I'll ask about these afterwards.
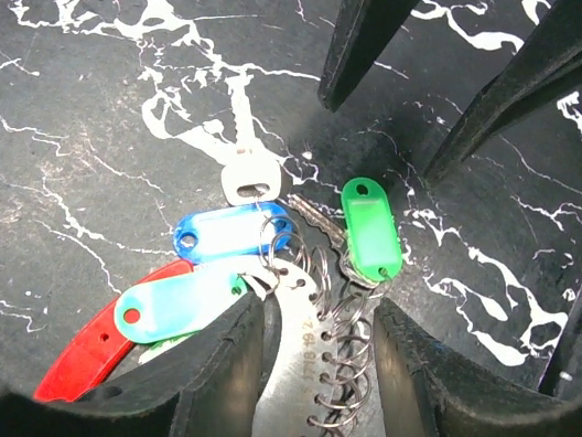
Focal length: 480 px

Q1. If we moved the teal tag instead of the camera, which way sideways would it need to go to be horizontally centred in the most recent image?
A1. right

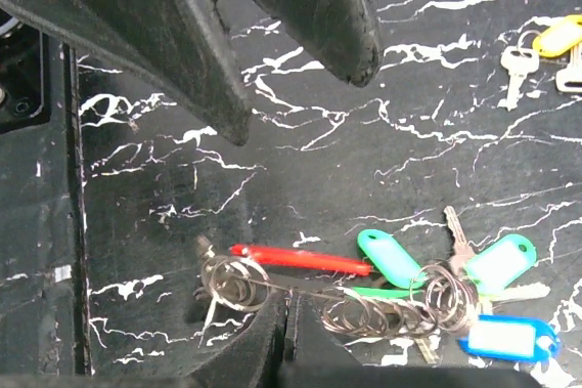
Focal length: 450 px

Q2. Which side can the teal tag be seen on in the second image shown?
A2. right

